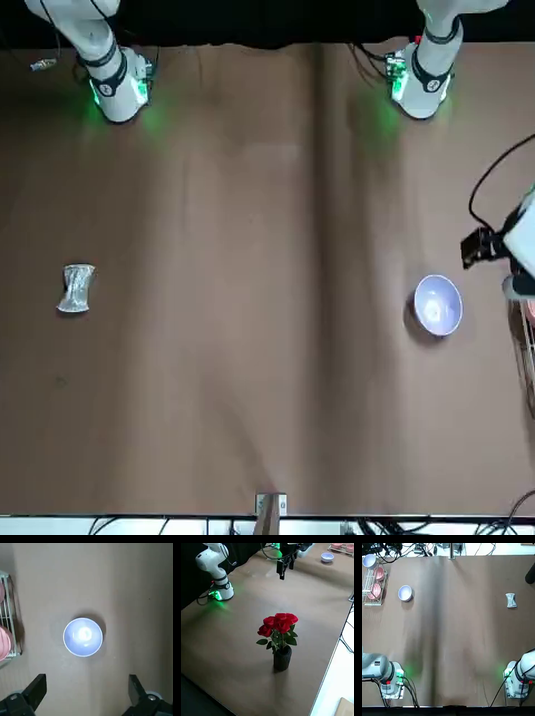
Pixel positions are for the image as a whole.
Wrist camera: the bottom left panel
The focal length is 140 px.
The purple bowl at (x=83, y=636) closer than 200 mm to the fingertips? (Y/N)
N

